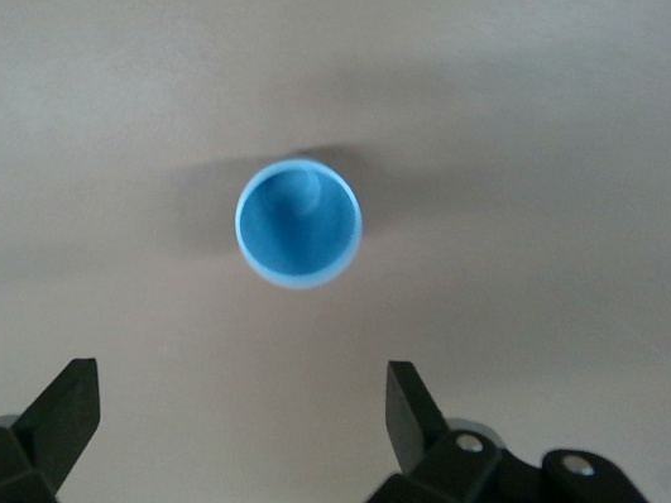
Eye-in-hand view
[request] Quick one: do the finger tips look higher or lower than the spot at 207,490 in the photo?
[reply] Higher.
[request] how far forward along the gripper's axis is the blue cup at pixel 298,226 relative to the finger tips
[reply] 24.2 cm.
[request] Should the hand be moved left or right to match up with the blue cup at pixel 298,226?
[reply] Right.
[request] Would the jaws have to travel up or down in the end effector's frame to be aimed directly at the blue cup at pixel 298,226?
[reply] Up.
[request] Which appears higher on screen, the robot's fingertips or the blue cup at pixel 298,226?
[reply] The blue cup at pixel 298,226.
